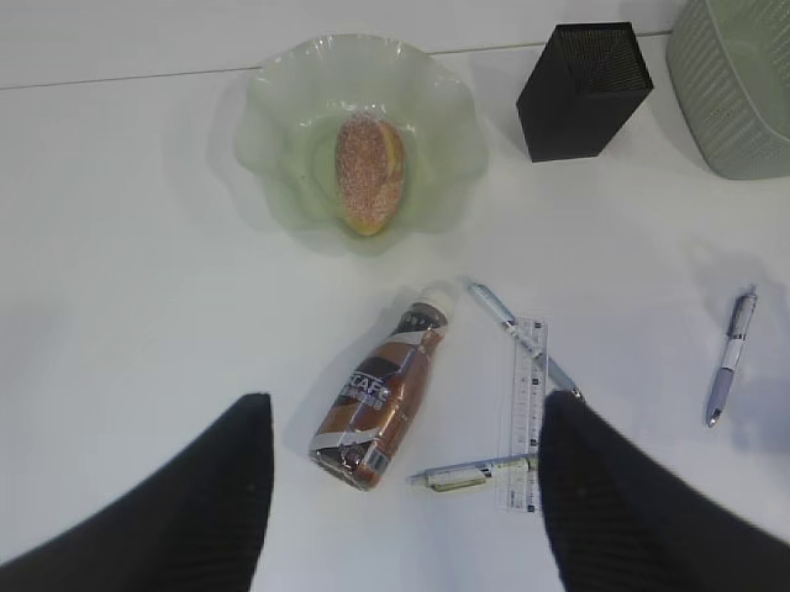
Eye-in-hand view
> To push the pen holder at (588, 83) off the nearer of the photo's left and right edges, which side of it do I poke, right or left?
left
> If the robot kept only the left half of the image, would the pen holder at (588, 83) still be visible?
no
